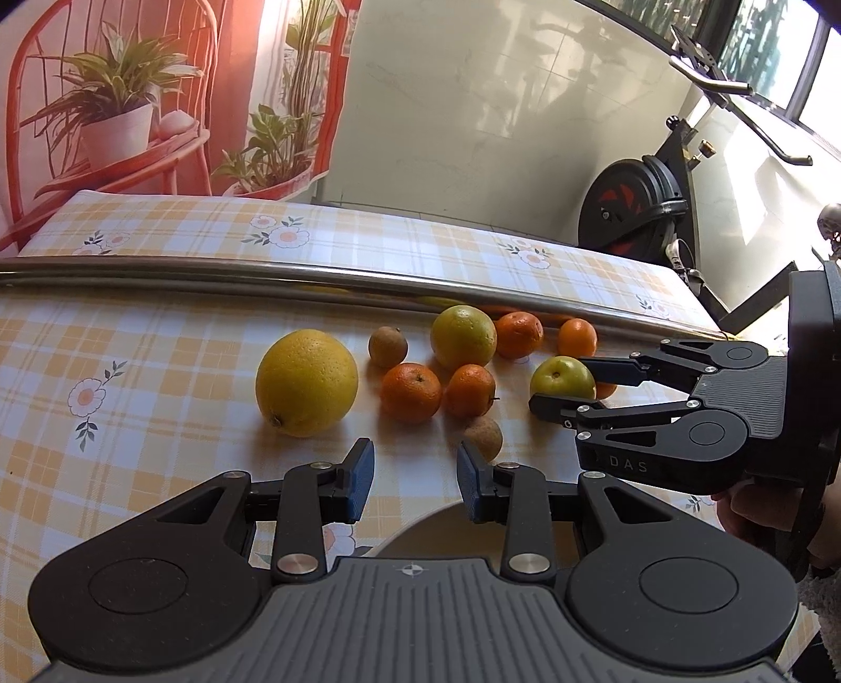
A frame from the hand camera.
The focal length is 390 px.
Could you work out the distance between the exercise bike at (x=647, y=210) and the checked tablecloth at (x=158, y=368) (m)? My estimate is 1.224 m.
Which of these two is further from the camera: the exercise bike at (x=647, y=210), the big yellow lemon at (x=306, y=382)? The exercise bike lies farther out.
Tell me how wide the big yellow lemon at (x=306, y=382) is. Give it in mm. Best guess: 54 mm.
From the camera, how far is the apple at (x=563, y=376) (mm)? 250 mm from the camera.
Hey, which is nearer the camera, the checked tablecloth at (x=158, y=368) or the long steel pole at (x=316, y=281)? The checked tablecloth is the nearer one.
